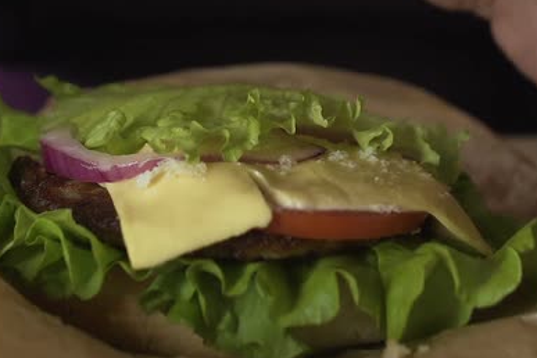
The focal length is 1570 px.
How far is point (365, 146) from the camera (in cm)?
40.6
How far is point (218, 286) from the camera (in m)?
0.379
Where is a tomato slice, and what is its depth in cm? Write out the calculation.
Position in the image: (343, 224)
Edge pixels: (265, 229), (423, 221)
Apparent span = sqrt((423 - 265)^2 + (229 - 221)^2) = 158 px
Real span: about 3.9 cm
Depth = focal length * real span / apparent span = 1570 * 3.9 / 158 = 38.8 cm
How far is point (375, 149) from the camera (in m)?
0.409
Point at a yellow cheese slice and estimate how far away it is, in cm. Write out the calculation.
Position in the image: (368, 189)
Edge pixels: (249, 167), (487, 244)
Apparent span = sqrt((487 - 249)^2 + (244 - 167)^2) = 250 px
Real span: about 6.3 cm
Depth = focal length * real span / apparent span = 1570 * 6.3 / 250 = 39.6 cm
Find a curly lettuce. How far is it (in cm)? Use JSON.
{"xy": [236, 290], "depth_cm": 37.3}
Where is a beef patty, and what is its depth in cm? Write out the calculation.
Position in the image: (110, 226)
Edge pixels: (13, 185), (371, 243)
Apparent span = sqrt((371 - 13)^2 + (243 - 185)^2) = 363 px
Real span: about 9.1 cm
Depth = focal length * real span / apparent span = 1570 * 9.1 / 363 = 39.4 cm
